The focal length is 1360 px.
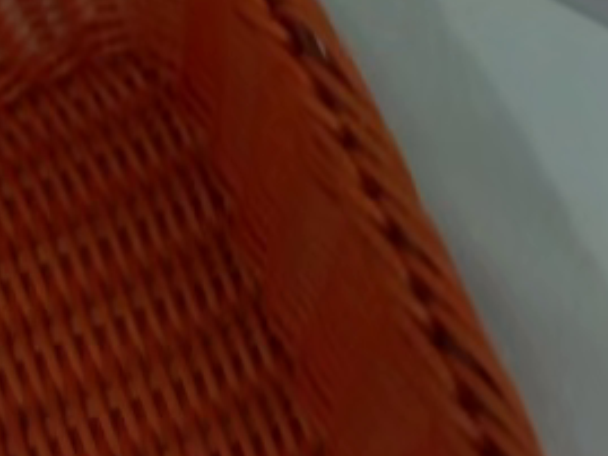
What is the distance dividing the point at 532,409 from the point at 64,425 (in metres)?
0.120

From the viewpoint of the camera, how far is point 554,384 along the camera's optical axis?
13.37 inches

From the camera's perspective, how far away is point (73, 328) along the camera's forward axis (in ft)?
1.218

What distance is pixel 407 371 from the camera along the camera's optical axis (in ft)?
0.899

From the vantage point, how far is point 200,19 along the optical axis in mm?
359

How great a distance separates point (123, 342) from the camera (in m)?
0.367

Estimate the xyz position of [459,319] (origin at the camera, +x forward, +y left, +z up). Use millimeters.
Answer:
(263, -30, -18)

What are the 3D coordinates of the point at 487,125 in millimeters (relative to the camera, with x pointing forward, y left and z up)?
(374, -50, 28)

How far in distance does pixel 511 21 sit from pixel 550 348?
0.099 m

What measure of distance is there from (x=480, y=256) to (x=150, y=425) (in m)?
0.096

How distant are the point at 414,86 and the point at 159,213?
80 mm

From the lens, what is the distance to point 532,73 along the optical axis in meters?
0.378

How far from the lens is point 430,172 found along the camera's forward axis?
1.223ft

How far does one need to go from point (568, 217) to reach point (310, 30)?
0.323 feet

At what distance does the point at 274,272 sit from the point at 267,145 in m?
0.037

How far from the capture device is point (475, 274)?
35.7 cm

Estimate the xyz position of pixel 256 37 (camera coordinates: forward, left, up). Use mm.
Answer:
(318, 11, 45)

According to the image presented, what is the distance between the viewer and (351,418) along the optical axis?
31.8 centimetres
